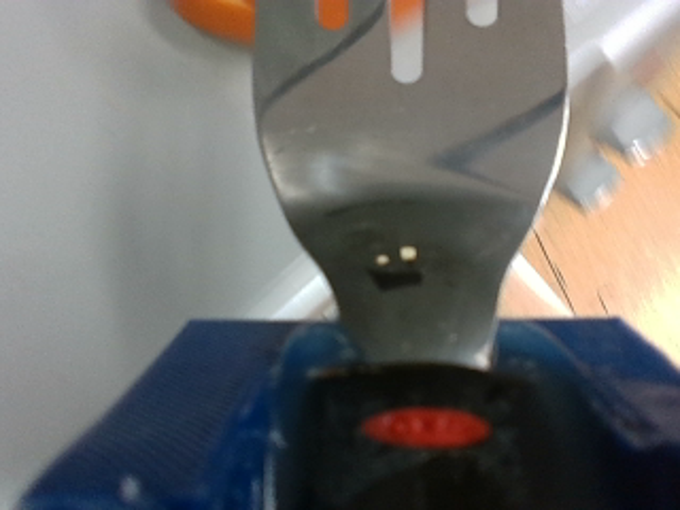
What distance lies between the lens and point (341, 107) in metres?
0.094

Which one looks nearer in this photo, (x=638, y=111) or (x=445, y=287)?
(x=445, y=287)

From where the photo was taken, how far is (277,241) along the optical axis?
0.719 feet

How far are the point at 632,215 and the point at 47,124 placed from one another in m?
0.434

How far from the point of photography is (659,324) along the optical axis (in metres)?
0.489

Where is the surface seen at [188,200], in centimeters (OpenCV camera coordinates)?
(-5.5, -1.8, 21.9)

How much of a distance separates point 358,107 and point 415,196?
15 mm

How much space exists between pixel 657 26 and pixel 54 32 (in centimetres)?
23.1

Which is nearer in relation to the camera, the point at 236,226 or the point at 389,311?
the point at 389,311

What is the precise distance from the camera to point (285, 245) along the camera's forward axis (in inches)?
8.63

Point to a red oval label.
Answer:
(432, 428)

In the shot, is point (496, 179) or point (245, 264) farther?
point (245, 264)

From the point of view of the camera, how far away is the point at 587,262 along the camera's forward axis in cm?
49.8

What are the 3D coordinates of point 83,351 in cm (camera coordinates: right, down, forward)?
(-8.3, 3.0, 20.3)

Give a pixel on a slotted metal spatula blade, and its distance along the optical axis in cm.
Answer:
(415,149), 9.2 cm

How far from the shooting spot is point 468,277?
0.300 feet

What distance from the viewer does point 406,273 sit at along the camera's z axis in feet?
0.300

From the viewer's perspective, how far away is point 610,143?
327 mm
